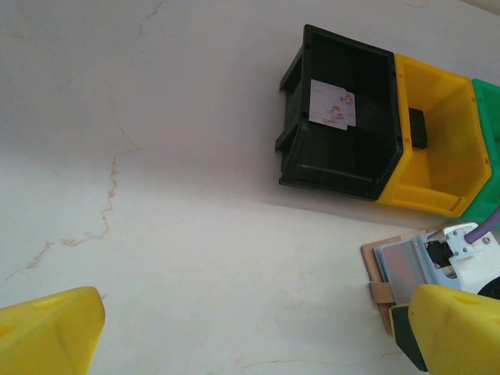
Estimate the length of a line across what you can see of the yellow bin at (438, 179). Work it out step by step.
Actual size ~ 18.5 cm
Edges: (431, 212), (448, 71)
Apparent size = sqrt((448 - 431)**2 + (212 - 71)**2) = 142 px
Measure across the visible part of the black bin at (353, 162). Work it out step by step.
Actual size ~ 18.1 cm
Edges: (328, 189), (355, 41)
Apparent size = sqrt((355 - 328)**2 + (189 - 41)**2) = 150 px
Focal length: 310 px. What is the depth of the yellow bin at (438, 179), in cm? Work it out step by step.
Depth = focal length * actual size / apparent size = 310 * 18.5 / 142 = 40.4 cm
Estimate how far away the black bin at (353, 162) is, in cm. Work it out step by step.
Depth = focal length * actual size / apparent size = 310 * 18.1 / 150 = 37.4 cm
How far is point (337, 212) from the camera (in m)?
0.37
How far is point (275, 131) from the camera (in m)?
0.38
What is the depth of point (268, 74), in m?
0.41
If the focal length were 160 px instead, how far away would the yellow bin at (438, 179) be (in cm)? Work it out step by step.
Depth = focal length * actual size / apparent size = 160 * 18.5 / 142 = 20.8 cm
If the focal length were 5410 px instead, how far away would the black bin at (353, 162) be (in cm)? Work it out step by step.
Depth = focal length * actual size / apparent size = 5410 * 18.1 / 150 = 652.8 cm
